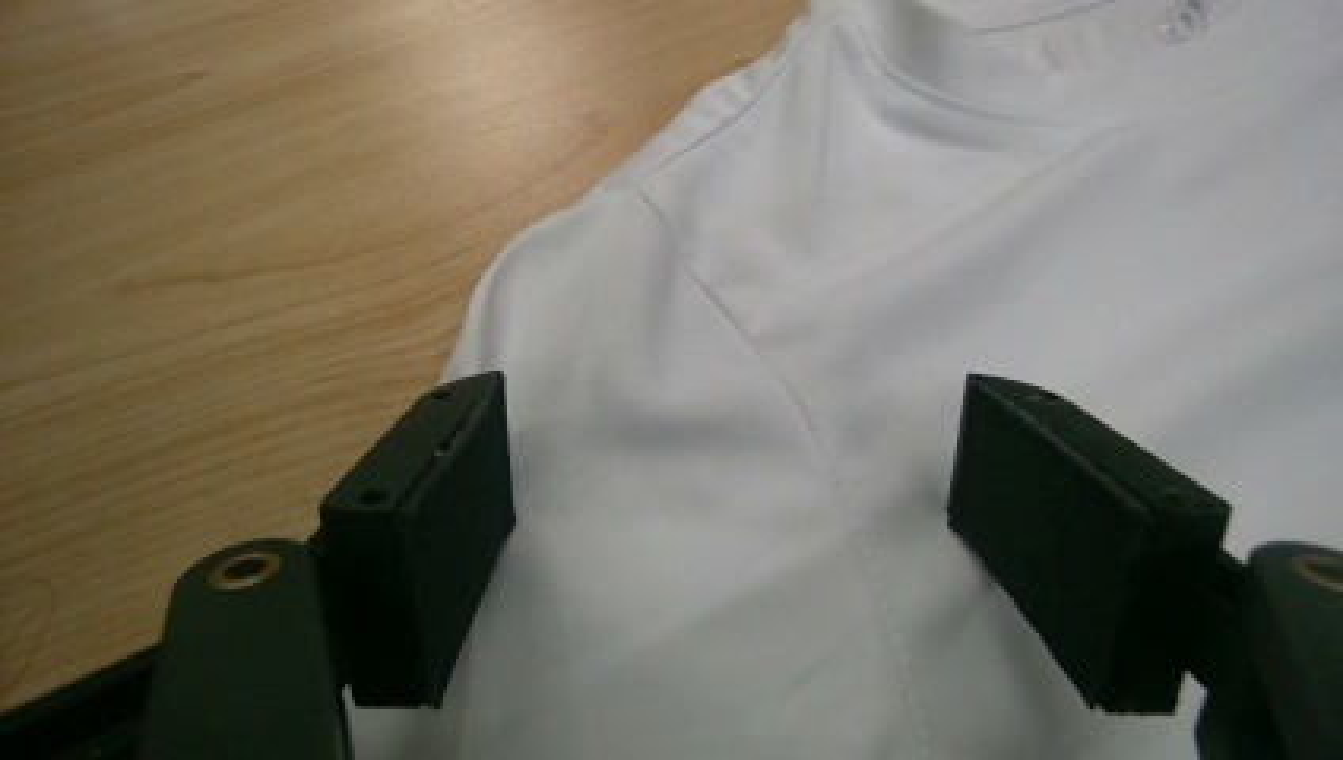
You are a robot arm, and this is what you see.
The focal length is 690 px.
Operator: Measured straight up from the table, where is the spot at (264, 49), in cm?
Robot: 0.0 centimetres.
